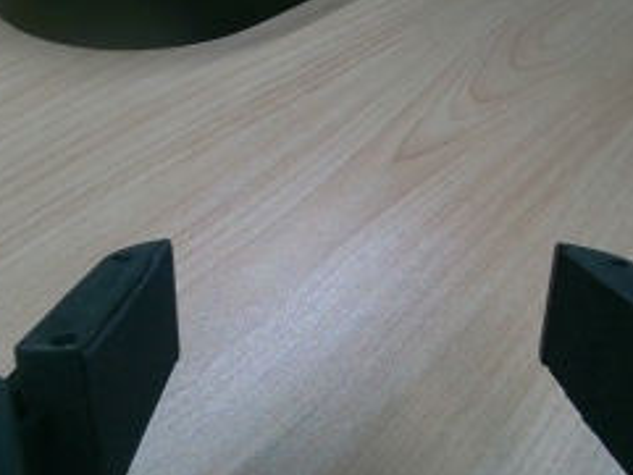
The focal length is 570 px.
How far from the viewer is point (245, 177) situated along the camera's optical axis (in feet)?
0.593

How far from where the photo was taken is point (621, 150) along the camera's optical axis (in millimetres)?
196

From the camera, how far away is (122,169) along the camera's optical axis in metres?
0.181

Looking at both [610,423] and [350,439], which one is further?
[350,439]

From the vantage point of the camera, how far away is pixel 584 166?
190mm

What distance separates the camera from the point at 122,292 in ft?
0.255

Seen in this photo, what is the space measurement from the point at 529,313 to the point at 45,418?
4.82 inches

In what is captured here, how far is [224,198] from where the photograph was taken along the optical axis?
17.4 centimetres

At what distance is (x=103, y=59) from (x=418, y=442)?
0.595 ft

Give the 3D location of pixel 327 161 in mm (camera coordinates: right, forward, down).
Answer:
(3, 187, -25)

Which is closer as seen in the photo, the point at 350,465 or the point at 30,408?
the point at 30,408

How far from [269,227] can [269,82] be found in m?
0.072

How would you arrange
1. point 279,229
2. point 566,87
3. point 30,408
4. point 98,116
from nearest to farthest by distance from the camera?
point 30,408 → point 279,229 → point 98,116 → point 566,87

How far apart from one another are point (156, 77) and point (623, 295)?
0.183 meters

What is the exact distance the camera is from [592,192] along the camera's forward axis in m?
0.182

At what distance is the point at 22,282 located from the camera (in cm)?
15.0

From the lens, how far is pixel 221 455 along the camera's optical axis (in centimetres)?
12.3

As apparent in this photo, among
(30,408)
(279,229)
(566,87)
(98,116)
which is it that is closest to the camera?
(30,408)

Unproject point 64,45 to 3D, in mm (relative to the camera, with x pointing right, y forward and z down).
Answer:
(-100, 225, -76)

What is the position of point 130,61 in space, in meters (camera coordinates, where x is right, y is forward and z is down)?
(-0.072, 0.220, -0.068)

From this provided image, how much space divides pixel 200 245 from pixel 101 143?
58mm

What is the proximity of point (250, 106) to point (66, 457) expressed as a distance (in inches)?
6.13

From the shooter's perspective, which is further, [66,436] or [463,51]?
[463,51]
